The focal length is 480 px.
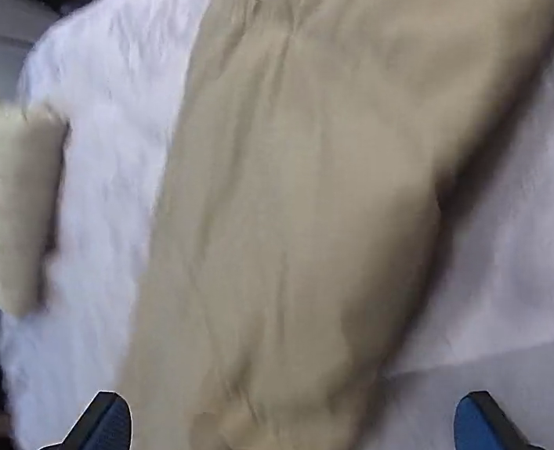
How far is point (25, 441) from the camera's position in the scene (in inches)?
26.85

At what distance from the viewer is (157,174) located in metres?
0.261

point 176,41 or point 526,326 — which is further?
point 176,41

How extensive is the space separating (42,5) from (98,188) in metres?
1.344

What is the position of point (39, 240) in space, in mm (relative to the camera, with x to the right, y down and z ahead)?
(-302, 14, 564)

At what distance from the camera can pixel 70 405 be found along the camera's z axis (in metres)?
0.428

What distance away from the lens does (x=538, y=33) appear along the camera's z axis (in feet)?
0.266

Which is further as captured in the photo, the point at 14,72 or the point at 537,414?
the point at 14,72

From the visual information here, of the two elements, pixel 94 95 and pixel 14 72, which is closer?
pixel 94 95

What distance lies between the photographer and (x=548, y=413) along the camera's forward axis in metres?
0.075

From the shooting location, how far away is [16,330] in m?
0.718

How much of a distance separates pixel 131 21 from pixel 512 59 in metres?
0.274

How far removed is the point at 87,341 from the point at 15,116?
32.8 centimetres

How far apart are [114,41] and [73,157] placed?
187 mm

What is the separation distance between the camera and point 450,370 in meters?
0.098

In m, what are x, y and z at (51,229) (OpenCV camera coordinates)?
(-0.285, 0.001, 0.566)

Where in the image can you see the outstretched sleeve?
[343, 128]

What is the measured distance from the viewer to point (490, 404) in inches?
3.40
